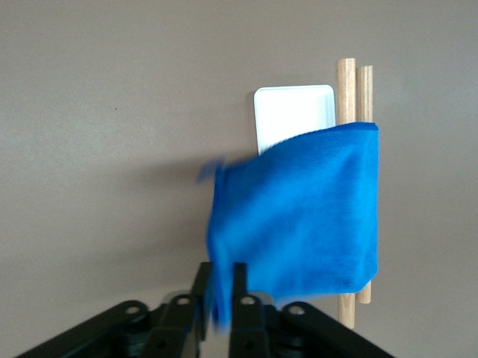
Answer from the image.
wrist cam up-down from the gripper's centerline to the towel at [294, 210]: Up: 0.044 m
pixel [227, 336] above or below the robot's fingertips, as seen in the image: Below
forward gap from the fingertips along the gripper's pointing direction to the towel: 0.012 m
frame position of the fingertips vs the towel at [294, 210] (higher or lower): Lower
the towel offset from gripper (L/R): Right: 0.042 m
